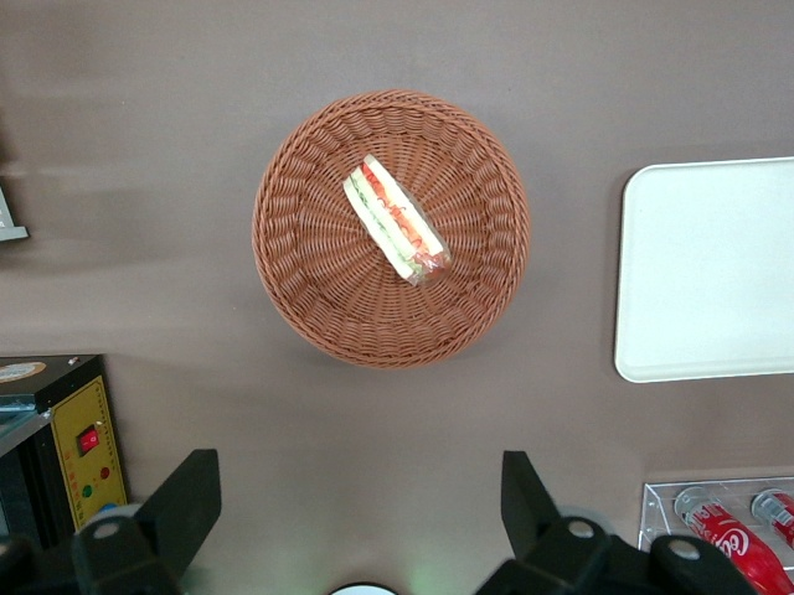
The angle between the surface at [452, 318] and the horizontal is 52 degrees.
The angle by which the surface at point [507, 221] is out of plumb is 27 degrees.
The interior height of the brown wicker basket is 4.7 centimeters.
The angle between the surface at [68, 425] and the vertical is 1 degree.
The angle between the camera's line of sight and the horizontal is 76 degrees.
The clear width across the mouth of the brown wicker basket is 27.4 centimeters.
